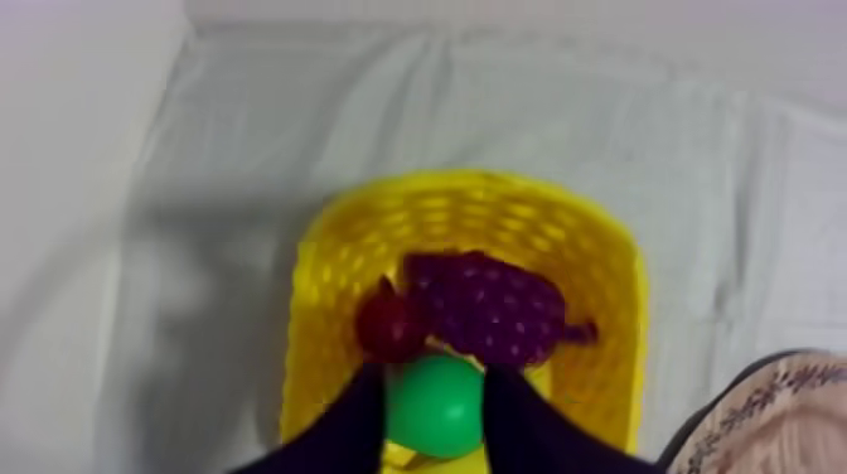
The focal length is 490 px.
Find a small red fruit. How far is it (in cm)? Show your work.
Location: (388, 327)
Endpoints: (363, 348), (409, 307)
Size in the image = √((409 − 363)² + (348 − 307)²) = 62 px
True size ≈ 4.4 cm
Depth = focal length × true size / size in the image = 490 × 4.4 / 62 = 34.8 cm
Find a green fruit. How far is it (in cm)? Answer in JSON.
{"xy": [435, 407], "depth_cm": 27.9}
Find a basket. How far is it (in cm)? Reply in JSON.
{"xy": [594, 271], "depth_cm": 30.1}
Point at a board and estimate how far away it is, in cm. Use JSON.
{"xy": [775, 402], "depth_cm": 34.5}
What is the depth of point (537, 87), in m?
0.405
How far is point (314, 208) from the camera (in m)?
0.390
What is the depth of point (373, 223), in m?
0.301
